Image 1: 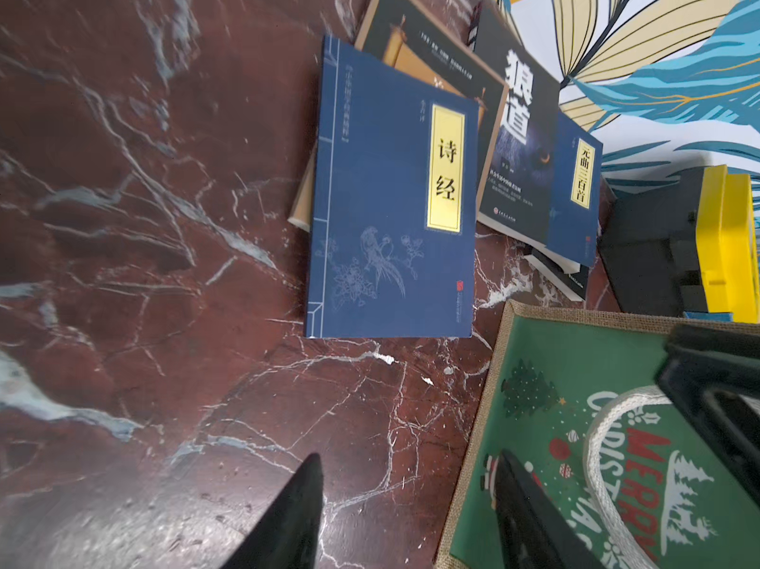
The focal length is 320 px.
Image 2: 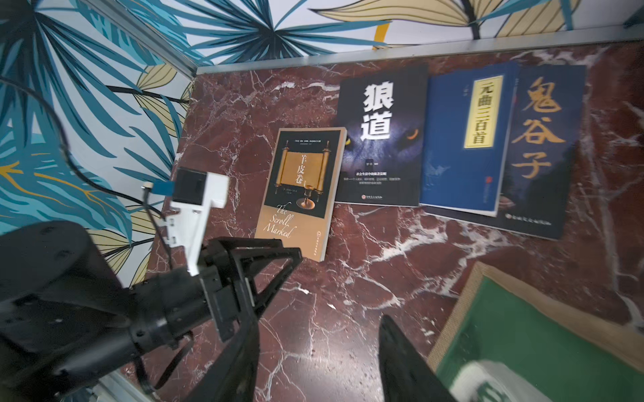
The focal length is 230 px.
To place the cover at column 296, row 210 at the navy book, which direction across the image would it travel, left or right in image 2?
Right.
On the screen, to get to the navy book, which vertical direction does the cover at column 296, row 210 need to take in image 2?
Up.
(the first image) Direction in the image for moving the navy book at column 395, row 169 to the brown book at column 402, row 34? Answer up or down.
Up.
